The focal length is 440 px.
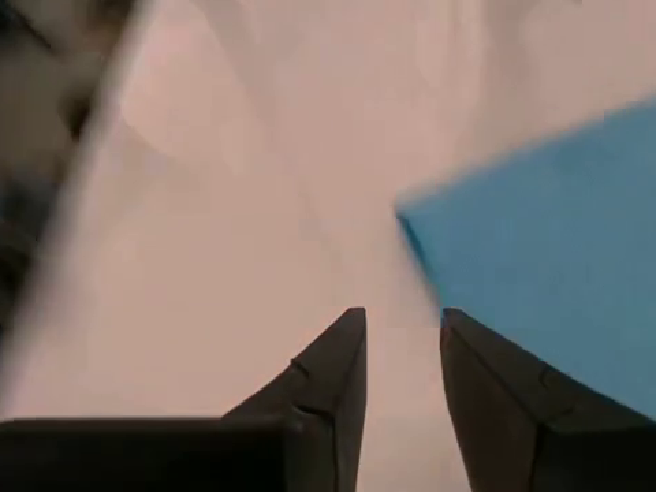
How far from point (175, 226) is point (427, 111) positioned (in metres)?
0.178

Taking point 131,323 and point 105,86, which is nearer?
point 131,323

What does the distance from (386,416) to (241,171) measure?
0.180m

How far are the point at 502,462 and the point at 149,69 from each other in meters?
0.384

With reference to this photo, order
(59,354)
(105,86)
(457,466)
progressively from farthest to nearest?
(105,86)
(59,354)
(457,466)

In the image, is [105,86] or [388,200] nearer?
[388,200]

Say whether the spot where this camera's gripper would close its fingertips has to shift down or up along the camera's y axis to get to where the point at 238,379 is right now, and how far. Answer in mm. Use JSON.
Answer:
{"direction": "down", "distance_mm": 50}

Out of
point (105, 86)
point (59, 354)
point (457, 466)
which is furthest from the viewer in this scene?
point (105, 86)

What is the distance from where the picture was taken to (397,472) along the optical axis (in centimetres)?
19.6

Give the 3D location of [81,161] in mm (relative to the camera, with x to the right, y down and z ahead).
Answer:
(-178, -61, 334)

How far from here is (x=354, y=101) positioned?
0.304m

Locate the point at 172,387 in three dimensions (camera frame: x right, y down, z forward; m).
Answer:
(-0.081, 0.075, 0.240)

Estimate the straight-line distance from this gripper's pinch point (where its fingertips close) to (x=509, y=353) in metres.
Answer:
0.033

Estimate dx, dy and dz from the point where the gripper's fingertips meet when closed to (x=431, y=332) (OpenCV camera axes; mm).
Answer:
(34, 26, 117)

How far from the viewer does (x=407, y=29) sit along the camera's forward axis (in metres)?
0.318

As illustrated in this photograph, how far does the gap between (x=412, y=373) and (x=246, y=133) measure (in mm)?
197

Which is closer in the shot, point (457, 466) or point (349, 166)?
point (457, 466)

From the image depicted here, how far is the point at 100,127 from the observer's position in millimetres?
346

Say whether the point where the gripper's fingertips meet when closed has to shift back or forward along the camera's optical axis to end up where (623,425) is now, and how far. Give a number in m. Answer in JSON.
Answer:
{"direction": "back", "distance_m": 0.055}

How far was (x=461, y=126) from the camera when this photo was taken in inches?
10.95

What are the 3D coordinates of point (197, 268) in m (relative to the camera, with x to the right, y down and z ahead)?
(-0.077, 0.013, 0.271)

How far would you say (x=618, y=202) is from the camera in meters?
0.224

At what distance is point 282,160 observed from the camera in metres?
0.298

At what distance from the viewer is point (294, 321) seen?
9.54 inches

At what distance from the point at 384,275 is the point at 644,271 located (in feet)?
0.429

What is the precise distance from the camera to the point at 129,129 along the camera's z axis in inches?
13.34

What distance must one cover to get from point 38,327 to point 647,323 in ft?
1.083
